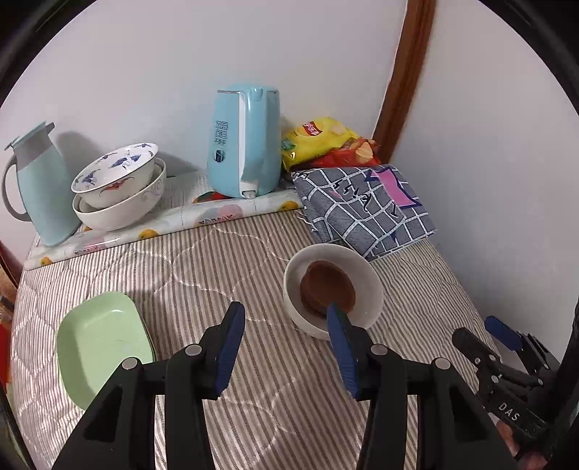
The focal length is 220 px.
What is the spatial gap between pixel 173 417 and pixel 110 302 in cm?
25.5

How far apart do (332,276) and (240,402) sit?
186 mm

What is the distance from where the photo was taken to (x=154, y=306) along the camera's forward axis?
25.2cm

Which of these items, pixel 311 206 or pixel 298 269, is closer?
pixel 298 269

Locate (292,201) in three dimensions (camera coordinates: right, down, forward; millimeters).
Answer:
(12, -87, 384)

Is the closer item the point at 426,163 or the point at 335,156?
the point at 335,156

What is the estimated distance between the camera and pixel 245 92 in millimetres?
242

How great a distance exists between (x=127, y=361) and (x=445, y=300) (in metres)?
0.44

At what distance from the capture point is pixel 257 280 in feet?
1.00

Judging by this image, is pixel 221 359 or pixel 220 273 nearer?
pixel 221 359

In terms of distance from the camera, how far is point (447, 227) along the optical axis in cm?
46.8

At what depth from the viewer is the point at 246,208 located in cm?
35.8

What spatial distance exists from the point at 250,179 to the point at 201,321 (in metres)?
0.23

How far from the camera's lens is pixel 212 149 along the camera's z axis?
0.34 metres

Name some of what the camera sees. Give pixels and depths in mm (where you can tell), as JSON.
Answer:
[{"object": "blue kettle", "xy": [244, 145]}, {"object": "folded checked cloth", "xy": [366, 206], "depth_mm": 382}, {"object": "white bowl", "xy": [366, 275], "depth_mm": 273}, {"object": "pale blue jug", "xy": [40, 188]}]

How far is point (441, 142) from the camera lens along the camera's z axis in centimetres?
41.2

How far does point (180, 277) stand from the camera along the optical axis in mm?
287

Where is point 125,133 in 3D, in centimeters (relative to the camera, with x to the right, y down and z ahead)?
(-33.1, -24.2, 32.0)
